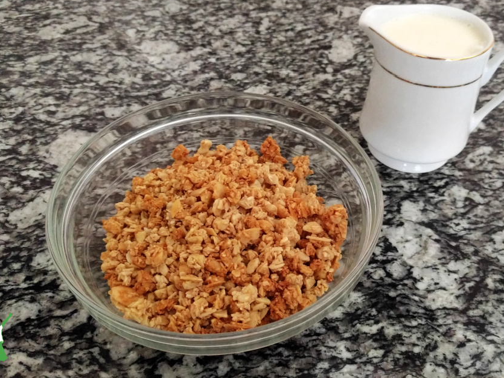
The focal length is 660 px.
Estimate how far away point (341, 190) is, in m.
0.41
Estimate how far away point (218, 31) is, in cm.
55.4
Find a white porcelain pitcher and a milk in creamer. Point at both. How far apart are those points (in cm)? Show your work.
White porcelain pitcher: pixel (428, 93), depth ≈ 37.9 cm
Milk in creamer: pixel (434, 35), depth ≈ 38.5 cm
Difference across the image ≈ 3.5 cm
Depth difference = 38.5 − 37.9 = 0.6 cm
Distance = √(difference across the image² + depth difference²) = √(3.5² + 0.6²) = 3.6 cm
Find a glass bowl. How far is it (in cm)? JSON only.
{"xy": [154, 150], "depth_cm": 43.5}
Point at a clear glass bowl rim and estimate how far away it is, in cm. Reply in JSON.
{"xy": [236, 335], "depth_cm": 30.6}
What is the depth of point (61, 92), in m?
0.50
